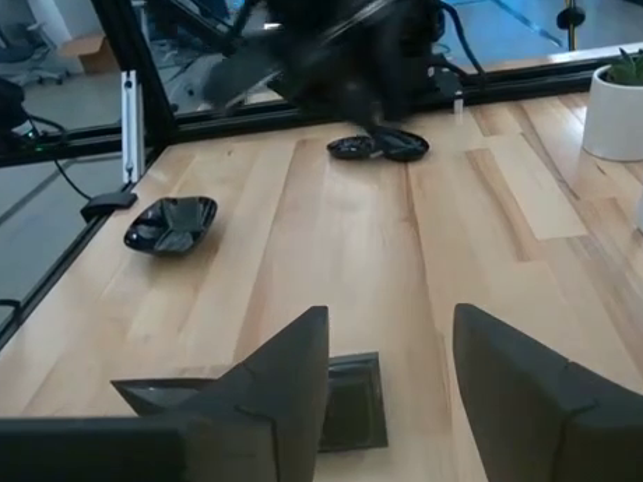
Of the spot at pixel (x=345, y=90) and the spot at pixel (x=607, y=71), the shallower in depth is the spot at pixel (x=345, y=90).
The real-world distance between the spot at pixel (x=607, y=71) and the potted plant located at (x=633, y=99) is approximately 0.05 metres.
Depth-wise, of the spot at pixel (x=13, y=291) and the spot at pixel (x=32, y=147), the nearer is the spot at pixel (x=13, y=291).
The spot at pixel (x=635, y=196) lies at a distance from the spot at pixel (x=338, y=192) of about 0.28 metres.
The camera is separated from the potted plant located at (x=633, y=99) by 0.39 metres.
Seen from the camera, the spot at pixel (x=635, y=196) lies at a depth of 0.38 metres.
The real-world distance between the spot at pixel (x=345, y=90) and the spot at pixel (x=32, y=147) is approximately 0.63 metres.
